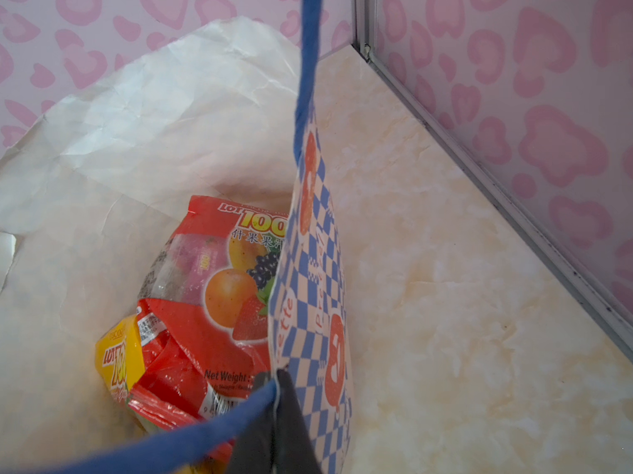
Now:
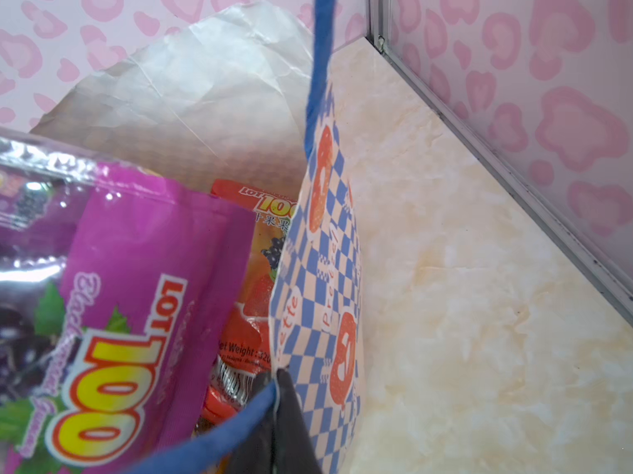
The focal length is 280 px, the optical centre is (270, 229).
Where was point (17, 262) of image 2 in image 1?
moved
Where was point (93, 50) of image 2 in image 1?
[70, 55]
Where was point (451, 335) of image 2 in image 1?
[441, 351]
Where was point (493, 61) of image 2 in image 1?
[477, 75]
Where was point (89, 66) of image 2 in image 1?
[65, 71]
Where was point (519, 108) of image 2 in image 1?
[503, 123]
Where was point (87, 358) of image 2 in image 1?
moved
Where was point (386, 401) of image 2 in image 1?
[379, 420]
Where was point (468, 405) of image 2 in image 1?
[459, 421]
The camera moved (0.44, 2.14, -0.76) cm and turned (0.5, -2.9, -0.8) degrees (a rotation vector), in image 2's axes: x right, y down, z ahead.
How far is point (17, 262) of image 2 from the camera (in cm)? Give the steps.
In image 1: it moved, so can't triangulate
Depth by eye ≈ 7.8 cm
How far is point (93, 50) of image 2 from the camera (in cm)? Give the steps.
In image 1: (70, 55)
Lens distortion: small, but non-square pixels can throw off triangulation
Depth by eye ≈ 45.5 cm
